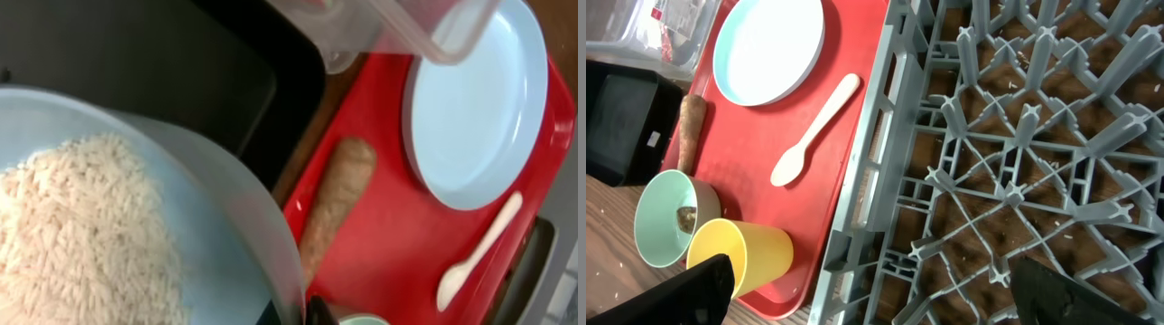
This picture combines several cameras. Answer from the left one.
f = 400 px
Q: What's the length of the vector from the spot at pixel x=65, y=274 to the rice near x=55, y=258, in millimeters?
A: Approximately 5 millimeters
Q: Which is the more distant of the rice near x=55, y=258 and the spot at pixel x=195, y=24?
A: The spot at pixel x=195, y=24
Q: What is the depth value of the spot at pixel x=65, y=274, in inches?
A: Approximately 4.1 inches
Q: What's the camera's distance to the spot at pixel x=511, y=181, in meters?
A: Approximately 0.373 meters
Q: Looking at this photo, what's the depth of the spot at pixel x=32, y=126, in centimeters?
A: Approximately 10.0 centimeters
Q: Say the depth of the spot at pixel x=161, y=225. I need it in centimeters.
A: Approximately 11.2 centimeters
